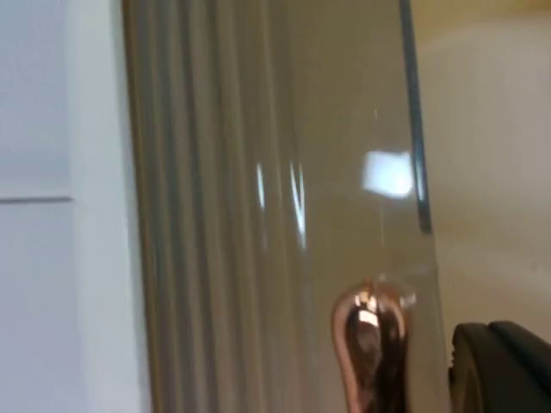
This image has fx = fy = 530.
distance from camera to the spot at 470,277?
It's roughly 33.6 centimetres from the lens.

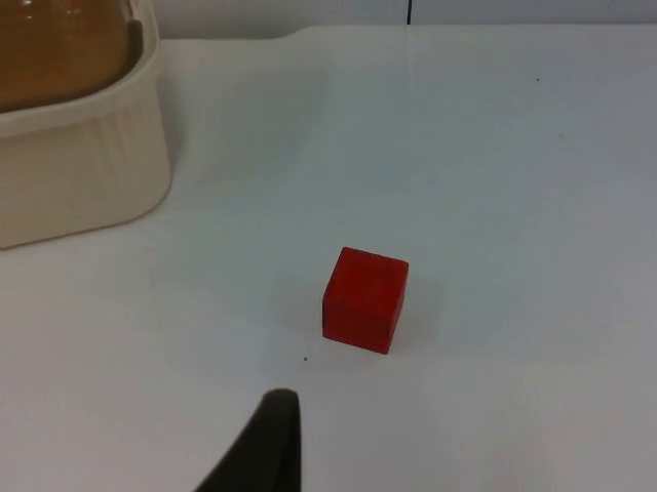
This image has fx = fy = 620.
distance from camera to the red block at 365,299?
It's roughly 41.0 centimetres from the lens.

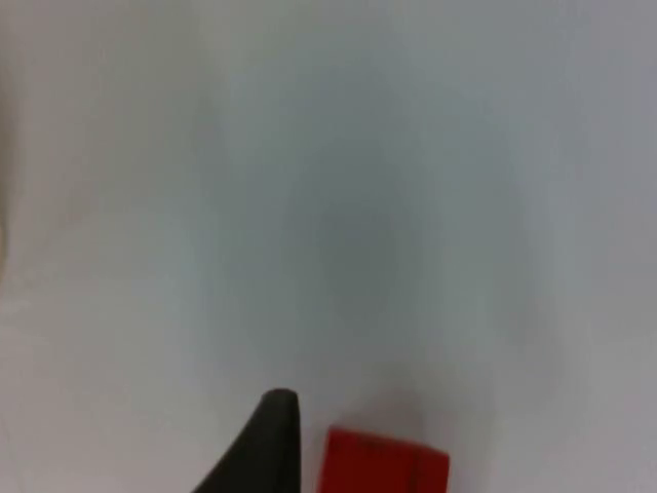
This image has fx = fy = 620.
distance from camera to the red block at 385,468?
It's roughly 24.9 centimetres from the lens.

